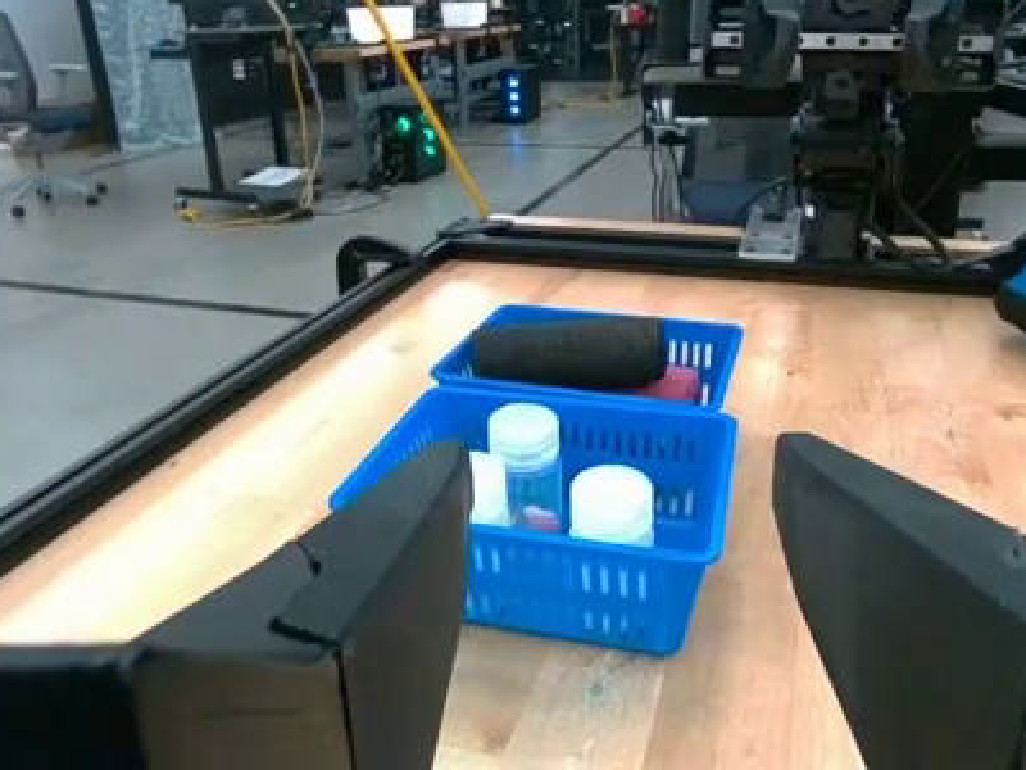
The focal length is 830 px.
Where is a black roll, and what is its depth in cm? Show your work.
Location: (565, 350)
Edge pixels: (473, 352), (665, 352)
Span in the image = 665 - 473 = 192 px
Actual span ~ 10.5 cm
Depth = focal length * actual span / span in the image = 830 * 10.5 / 192 = 45.4 cm
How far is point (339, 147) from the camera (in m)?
4.818
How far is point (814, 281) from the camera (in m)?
0.720
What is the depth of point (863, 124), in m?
0.659
